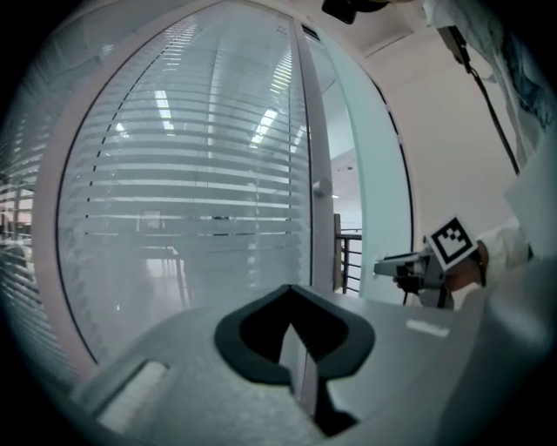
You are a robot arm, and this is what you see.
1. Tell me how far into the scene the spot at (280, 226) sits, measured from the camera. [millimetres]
about 174mm
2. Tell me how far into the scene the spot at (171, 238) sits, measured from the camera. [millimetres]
about 110mm
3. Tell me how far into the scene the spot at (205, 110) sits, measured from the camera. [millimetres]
about 126mm
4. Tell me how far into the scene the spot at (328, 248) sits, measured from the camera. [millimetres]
about 209mm
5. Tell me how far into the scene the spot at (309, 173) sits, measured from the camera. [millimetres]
about 202mm
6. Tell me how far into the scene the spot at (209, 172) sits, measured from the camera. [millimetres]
about 132mm
